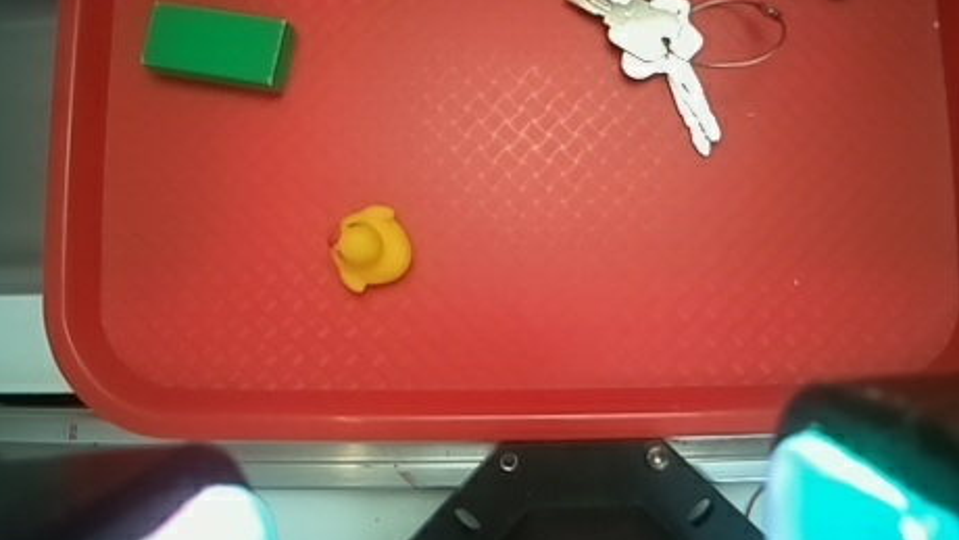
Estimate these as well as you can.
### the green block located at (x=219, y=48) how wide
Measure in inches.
About 1.2 inches.

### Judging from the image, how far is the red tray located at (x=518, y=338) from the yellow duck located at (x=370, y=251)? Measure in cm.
About 7.1 centimeters.

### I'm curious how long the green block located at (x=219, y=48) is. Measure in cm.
About 6.1 centimeters.

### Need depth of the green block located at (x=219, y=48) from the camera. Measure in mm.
About 277 millimeters.

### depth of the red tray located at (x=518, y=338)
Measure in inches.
About 11.3 inches.

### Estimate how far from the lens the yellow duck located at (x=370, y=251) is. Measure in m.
About 0.265 meters.

